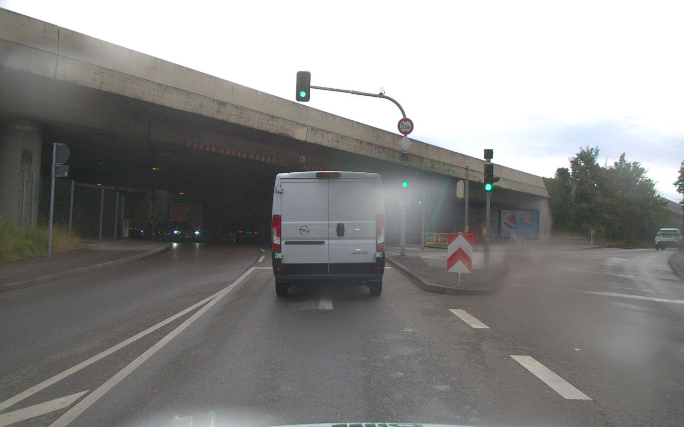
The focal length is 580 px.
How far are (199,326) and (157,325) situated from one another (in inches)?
21.2

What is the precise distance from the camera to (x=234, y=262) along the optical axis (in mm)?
18344

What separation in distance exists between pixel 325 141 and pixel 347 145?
1918 millimetres

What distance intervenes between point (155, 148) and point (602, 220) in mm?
53111

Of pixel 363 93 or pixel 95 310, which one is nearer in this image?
pixel 95 310

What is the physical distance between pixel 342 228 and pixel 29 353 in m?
5.09

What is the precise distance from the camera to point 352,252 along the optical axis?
9.87 m

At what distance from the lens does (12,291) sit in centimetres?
1087

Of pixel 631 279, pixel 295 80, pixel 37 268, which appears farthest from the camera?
pixel 295 80

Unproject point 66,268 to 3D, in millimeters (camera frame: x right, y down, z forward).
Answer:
(-6875, 1363, 14086)

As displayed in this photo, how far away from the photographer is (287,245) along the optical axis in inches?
386

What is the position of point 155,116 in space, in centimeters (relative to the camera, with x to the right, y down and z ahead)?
(-825, -383, 2470)

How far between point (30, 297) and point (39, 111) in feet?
45.6

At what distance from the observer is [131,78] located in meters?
21.9

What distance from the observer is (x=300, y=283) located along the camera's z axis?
33.1ft

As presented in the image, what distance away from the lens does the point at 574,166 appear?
210 feet

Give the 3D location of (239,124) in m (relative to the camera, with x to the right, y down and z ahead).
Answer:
(-4.91, -3.71, 26.18)

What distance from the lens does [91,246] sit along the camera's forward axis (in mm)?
20784

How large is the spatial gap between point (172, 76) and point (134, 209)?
1658 inches

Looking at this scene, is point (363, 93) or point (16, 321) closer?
point (16, 321)

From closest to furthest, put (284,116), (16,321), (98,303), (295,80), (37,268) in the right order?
(16,321) → (98,303) → (37,268) → (295,80) → (284,116)

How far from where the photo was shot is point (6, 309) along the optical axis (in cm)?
888

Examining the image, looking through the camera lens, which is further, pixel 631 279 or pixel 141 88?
pixel 141 88
